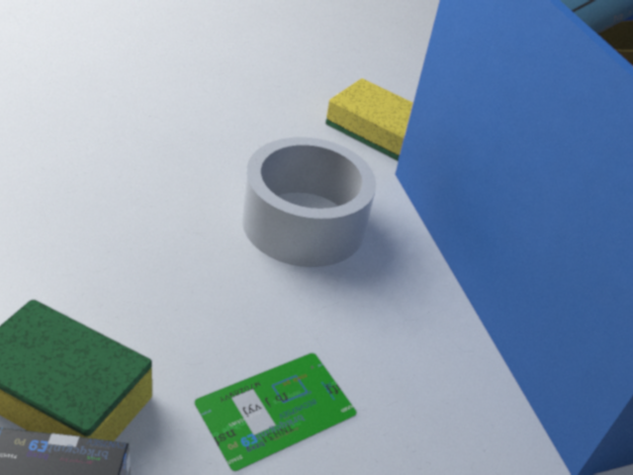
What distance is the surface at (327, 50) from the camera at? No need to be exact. 80 centimeters
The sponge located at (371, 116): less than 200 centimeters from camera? Yes
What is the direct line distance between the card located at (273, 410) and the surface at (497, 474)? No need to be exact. 14 centimeters
